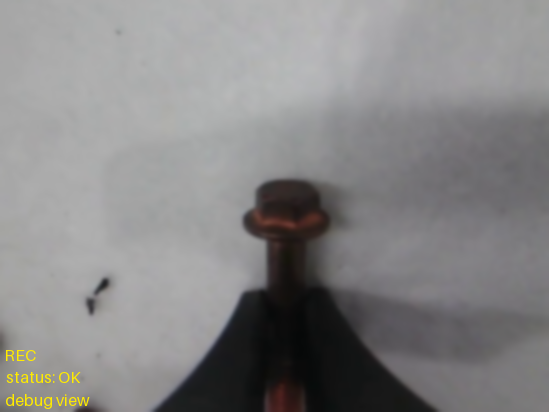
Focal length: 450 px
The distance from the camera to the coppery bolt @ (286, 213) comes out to 96 millimeters.
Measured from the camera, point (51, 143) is 115 millimeters away.
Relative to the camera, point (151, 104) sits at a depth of 109 millimeters.
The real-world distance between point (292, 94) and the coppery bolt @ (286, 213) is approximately 29 millimeters.
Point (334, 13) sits 98 millimeters from the camera.
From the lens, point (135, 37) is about 104 millimeters away.
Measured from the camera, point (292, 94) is 104 millimeters away.
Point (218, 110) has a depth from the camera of 107 millimeters.
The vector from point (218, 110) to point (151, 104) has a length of 17 millimeters.
